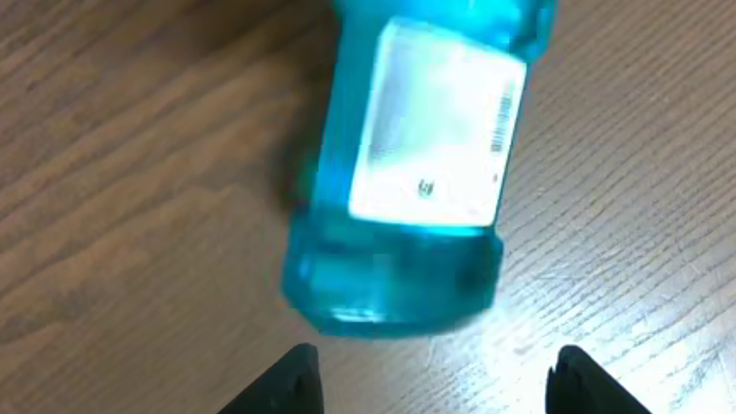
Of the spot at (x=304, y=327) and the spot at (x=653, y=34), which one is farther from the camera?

The spot at (x=304, y=327)

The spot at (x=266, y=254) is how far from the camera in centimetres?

22.9 cm

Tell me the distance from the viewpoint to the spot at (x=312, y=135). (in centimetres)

21.8 cm

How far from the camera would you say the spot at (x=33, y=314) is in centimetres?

24.0 cm

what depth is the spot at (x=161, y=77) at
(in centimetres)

21.8 cm

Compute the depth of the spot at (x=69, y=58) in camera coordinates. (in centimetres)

21.9 cm

